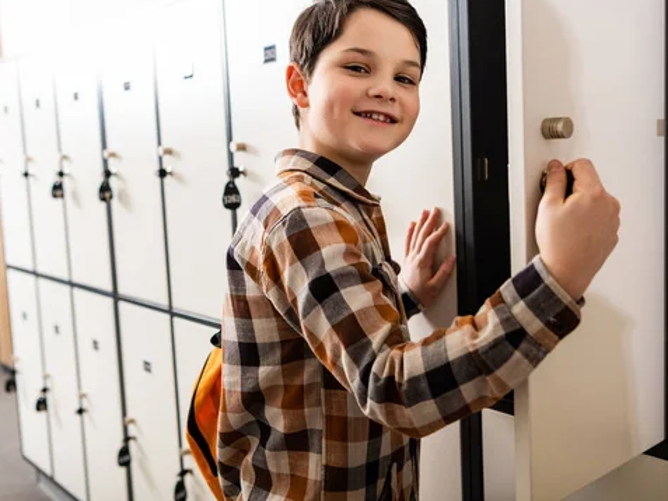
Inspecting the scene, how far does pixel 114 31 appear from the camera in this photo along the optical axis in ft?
7.87

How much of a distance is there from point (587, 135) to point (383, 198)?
480 millimetres

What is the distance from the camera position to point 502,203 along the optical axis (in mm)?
1263

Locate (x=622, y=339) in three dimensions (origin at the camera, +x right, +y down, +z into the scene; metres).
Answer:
(0.48, 0.15, 1.24)

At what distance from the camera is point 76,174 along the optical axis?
2.76 m

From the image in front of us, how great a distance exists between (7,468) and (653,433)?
10.6ft

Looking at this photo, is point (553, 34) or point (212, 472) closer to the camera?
point (553, 34)

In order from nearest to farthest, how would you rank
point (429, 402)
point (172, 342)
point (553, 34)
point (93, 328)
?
point (429, 402)
point (553, 34)
point (172, 342)
point (93, 328)

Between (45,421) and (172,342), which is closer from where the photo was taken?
(172,342)

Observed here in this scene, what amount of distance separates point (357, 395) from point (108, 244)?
1.92m

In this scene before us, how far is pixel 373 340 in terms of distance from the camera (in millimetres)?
856

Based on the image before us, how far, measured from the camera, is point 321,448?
1043mm

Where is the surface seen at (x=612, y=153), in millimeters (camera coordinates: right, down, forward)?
(431, -151, 1157)

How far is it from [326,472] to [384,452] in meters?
0.09

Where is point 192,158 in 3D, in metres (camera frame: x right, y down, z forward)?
(-0.40, -0.26, 2.13)

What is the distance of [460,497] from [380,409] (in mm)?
759

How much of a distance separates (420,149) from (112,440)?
6.26 feet

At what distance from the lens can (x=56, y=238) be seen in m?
2.97

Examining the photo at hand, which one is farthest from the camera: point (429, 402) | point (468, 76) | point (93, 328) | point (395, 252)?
point (93, 328)

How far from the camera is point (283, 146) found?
1771 millimetres

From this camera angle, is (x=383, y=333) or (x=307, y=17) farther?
(x=307, y=17)

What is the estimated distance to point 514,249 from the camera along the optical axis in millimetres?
1010

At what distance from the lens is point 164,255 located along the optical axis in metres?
2.31
